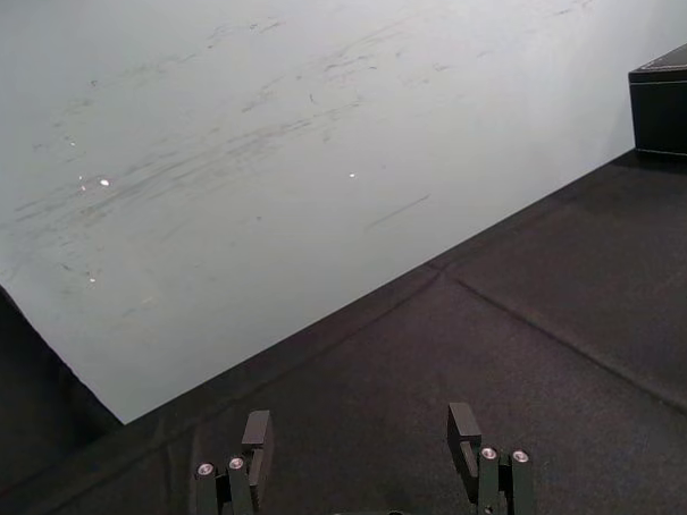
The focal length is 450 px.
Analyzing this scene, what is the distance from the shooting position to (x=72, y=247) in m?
0.63

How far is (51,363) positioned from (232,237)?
310 mm

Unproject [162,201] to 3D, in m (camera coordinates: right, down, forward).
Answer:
(-0.253, -0.079, 0.630)

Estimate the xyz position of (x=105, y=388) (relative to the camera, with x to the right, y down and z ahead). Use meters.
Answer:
(-0.360, 0.198, 0.677)

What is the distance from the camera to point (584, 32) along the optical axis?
0.68 meters

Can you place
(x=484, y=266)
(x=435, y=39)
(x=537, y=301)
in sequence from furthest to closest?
(x=435, y=39) > (x=484, y=266) > (x=537, y=301)

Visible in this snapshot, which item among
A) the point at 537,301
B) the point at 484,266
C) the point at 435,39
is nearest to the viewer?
the point at 537,301

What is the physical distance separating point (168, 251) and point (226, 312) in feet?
0.41

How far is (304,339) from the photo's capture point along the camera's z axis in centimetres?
54.3

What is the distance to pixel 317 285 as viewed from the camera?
2.279 ft

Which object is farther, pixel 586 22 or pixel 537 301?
pixel 586 22

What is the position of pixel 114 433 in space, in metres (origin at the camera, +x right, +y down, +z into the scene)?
(-0.277, 0.213, 0.542)

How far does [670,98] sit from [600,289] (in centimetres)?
29.7

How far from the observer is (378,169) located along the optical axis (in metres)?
0.67

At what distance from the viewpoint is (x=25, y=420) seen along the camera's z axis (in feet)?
1.88

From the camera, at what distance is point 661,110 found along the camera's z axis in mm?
547

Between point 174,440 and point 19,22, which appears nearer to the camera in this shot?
point 174,440

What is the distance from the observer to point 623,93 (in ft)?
2.40

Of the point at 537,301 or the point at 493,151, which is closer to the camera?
the point at 537,301

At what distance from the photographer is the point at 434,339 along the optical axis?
44.4cm

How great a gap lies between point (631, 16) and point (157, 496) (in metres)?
0.91

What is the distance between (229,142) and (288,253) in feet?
0.59

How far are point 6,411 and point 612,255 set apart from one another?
2.384 ft
